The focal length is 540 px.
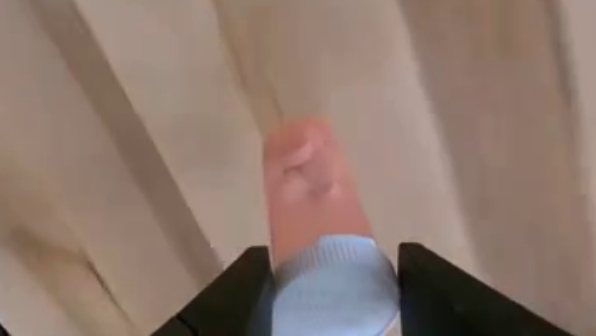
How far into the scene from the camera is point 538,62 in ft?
0.555

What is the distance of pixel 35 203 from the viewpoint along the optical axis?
19.1cm

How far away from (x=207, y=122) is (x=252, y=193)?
0.030 metres

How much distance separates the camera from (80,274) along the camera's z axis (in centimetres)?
20.5

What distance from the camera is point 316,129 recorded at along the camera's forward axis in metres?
0.153

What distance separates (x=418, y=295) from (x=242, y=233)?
0.116m

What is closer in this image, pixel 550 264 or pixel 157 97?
pixel 157 97

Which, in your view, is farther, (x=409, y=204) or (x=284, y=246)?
(x=409, y=204)

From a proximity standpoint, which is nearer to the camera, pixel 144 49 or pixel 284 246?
pixel 284 246

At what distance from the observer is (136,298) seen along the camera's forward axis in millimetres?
211

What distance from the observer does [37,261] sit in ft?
0.664

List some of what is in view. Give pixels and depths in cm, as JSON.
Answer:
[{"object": "small bottle", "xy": [319, 249], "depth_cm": 10.1}]

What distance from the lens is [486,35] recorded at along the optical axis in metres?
0.165

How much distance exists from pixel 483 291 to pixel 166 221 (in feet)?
0.445

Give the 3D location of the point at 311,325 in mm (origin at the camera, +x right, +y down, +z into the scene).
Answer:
(3, 30, 103)

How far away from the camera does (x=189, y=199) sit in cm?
19.0

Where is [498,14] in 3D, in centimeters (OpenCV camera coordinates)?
(6.0, -4.6, 16.2)

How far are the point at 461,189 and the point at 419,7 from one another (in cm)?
6.5
